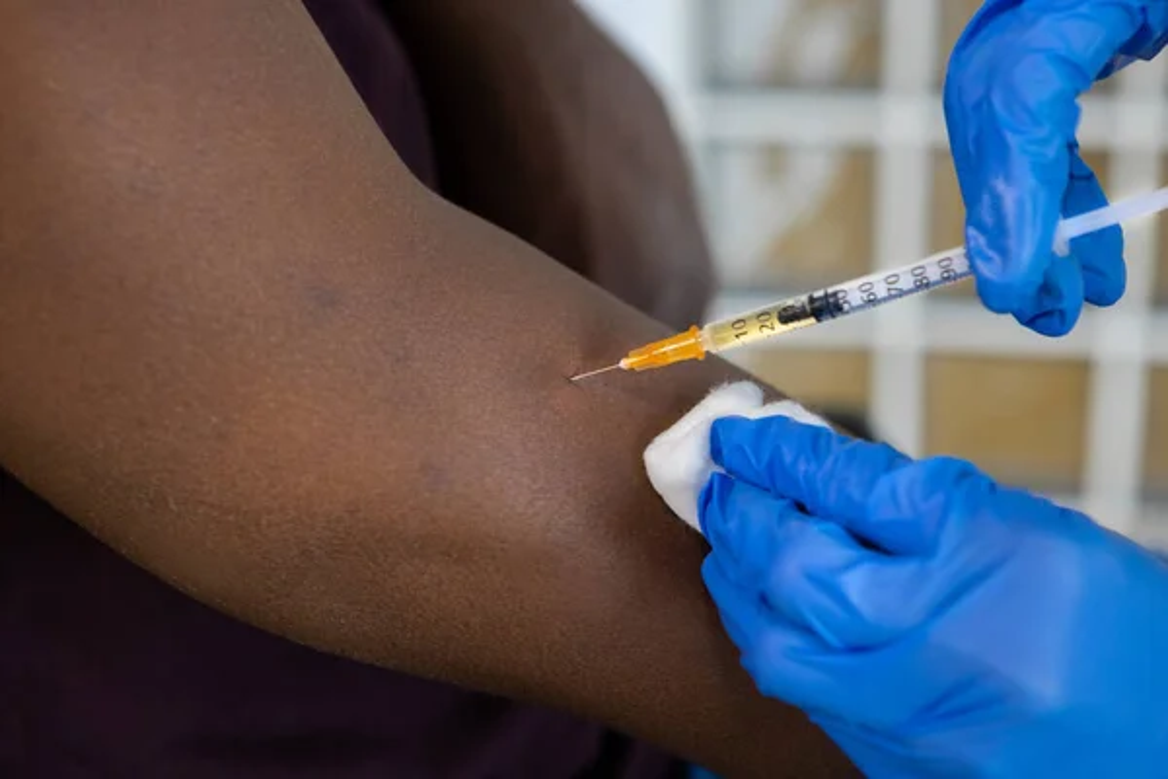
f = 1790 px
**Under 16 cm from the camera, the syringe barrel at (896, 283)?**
no

